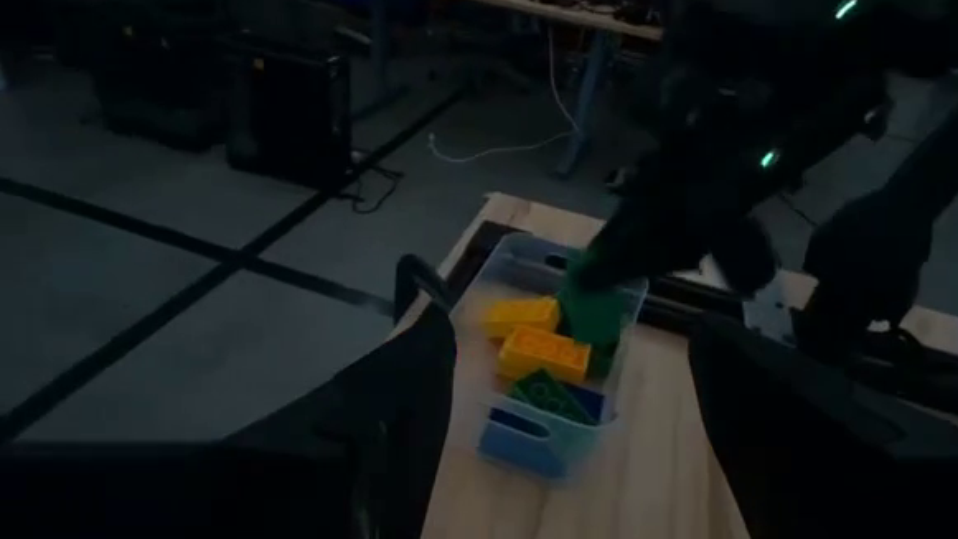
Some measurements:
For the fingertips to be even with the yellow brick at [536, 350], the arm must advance 11.0 in.
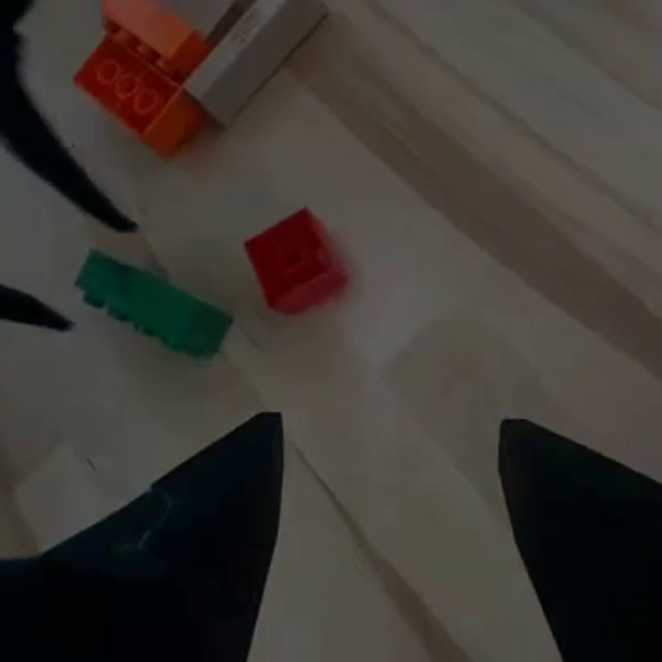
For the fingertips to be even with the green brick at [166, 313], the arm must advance 5.6 in.
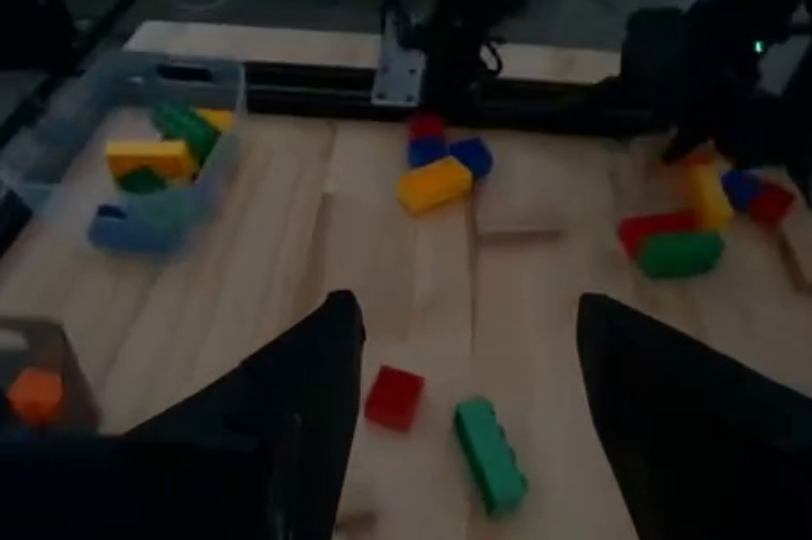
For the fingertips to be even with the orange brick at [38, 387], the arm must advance 7.9 in.
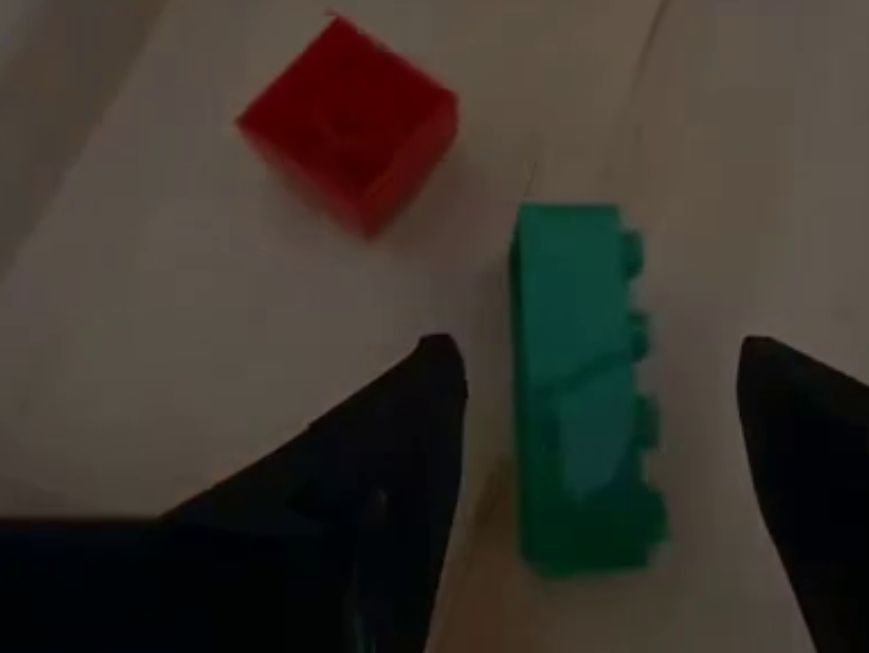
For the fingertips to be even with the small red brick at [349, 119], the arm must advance 2.1 in.
